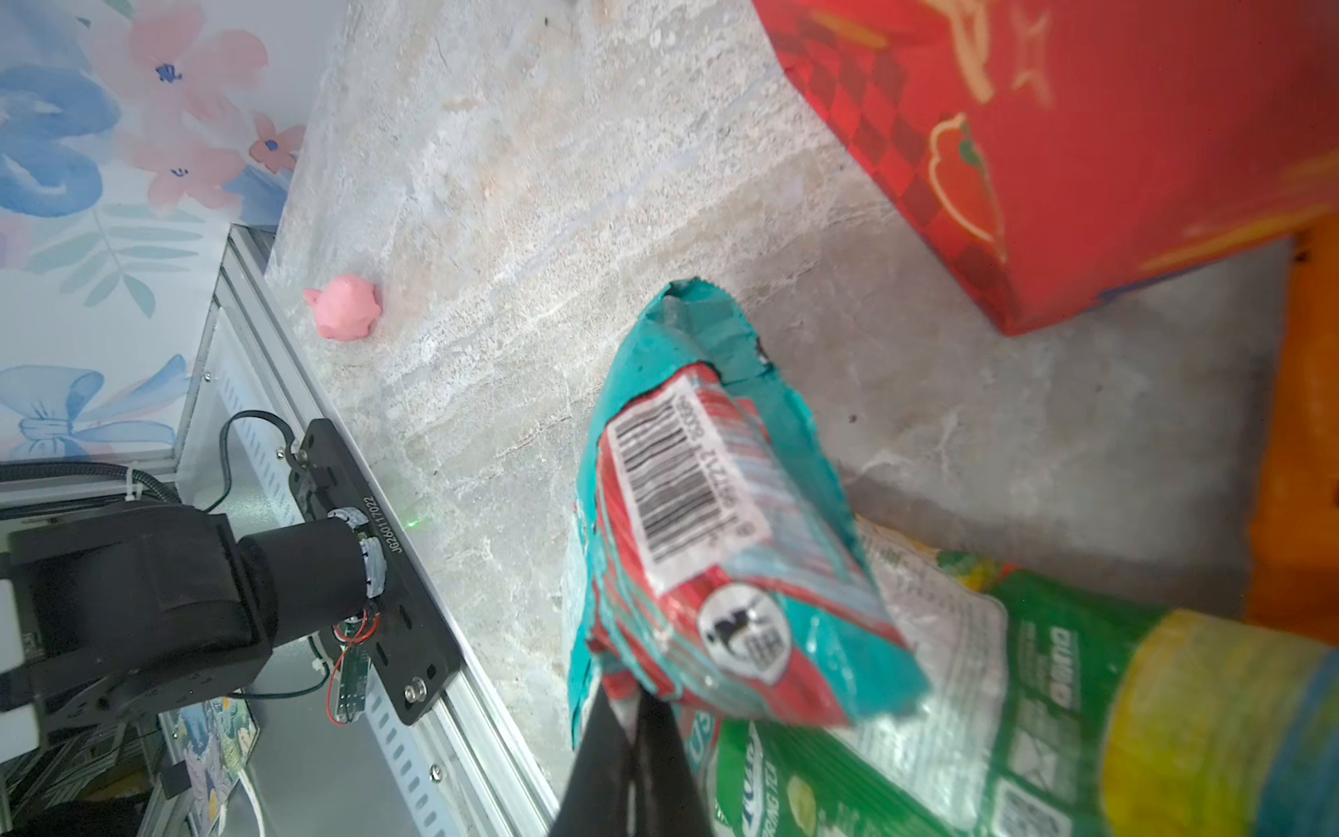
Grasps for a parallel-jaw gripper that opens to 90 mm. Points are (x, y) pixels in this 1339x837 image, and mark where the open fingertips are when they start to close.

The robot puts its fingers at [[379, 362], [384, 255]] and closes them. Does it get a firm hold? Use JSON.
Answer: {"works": false, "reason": "misses"}

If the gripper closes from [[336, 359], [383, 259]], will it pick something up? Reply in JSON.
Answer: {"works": true}

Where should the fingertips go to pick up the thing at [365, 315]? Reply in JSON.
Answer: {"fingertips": [[355, 361], [360, 259]]}

